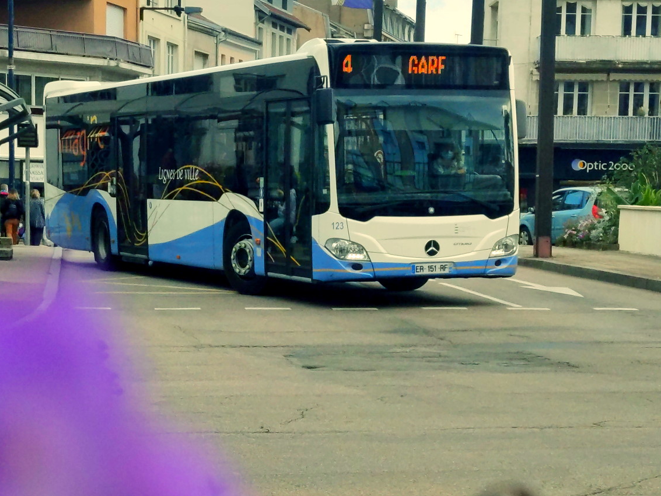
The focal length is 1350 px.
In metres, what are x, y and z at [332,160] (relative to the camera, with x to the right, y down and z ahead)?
(0.02, -0.97, 15.09)

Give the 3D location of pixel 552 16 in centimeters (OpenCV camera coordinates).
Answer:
(419, -438, 2587)

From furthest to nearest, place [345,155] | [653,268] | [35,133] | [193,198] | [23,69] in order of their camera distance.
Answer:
[23,69] > [35,133] > [653,268] > [193,198] > [345,155]

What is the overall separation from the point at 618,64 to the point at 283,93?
42.1 metres

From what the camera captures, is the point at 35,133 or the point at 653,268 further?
the point at 35,133

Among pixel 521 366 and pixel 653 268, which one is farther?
pixel 653 268

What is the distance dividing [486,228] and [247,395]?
286 inches

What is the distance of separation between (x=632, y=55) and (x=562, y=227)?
26.7 meters

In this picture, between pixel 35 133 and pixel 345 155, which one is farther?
pixel 35 133

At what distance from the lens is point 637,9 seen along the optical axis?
56.7 meters

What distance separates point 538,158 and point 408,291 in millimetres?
8807

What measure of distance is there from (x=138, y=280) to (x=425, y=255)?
550 cm

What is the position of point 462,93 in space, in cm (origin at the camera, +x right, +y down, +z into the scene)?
(151, -177, 1559)

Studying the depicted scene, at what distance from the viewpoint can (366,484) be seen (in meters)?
6.32

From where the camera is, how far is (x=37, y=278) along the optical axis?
1.80 meters

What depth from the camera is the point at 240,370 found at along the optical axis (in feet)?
33.8

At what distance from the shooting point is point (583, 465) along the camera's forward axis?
682cm

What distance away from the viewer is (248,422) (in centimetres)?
798

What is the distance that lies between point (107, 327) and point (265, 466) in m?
6.06

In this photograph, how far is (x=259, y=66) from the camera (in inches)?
651

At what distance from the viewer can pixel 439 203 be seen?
50.9 feet

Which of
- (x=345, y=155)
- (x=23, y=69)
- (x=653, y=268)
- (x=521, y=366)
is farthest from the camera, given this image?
(x=23, y=69)

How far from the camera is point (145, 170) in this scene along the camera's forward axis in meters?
19.5
